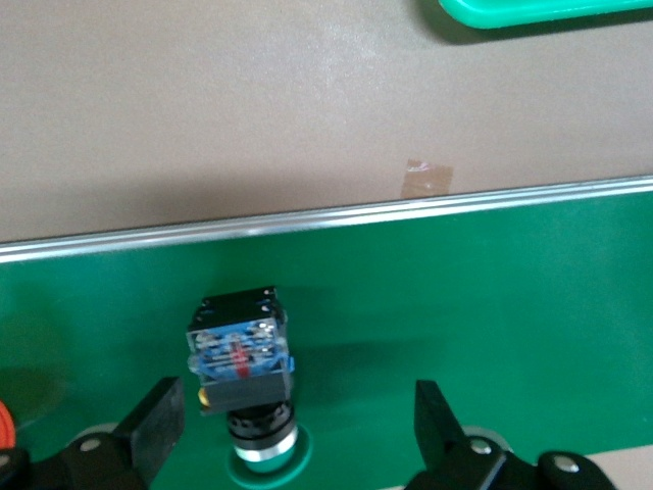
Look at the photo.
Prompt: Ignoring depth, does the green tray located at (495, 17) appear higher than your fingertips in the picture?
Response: Yes.

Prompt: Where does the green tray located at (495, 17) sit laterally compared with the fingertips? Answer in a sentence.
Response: The left/right displacement of the green tray located at (495, 17) relative to the tool tip is 93 mm right.

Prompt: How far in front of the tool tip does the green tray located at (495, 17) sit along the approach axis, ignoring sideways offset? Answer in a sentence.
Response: Along where the gripper points, the separation between its tips and the green tray located at (495, 17) is 47 mm.

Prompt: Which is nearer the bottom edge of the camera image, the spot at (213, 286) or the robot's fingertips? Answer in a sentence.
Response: The robot's fingertips are nearer the bottom of the camera image than the spot at (213, 286).

